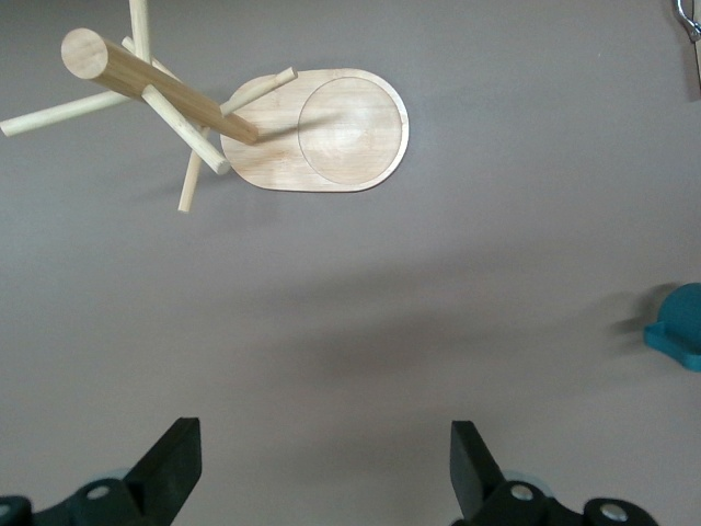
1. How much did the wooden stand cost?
Can't tell from the photo.
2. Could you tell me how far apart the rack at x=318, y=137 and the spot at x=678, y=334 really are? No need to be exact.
About 45 cm.
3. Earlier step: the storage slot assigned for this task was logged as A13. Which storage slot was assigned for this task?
The assigned storage slot was A13.
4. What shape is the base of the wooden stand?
The base is an elongated oval with rounded ends.
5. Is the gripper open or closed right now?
The gripper is open.
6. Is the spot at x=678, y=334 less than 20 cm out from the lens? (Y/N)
N.
